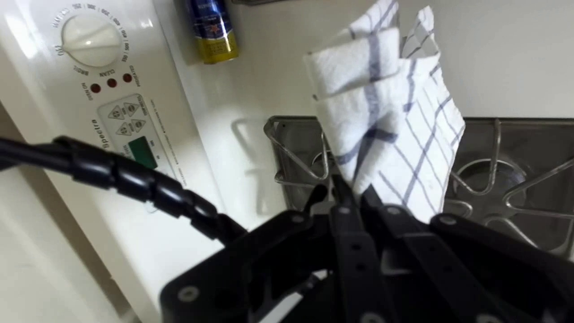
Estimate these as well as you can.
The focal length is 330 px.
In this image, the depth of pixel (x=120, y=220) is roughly 40.4 cm.
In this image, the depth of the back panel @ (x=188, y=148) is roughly 45.7 cm.
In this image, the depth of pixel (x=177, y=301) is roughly 8.1 cm.
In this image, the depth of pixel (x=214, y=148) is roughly 55.5 cm.
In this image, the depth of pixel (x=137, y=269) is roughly 44.0 cm.
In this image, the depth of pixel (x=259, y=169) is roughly 62.5 cm.
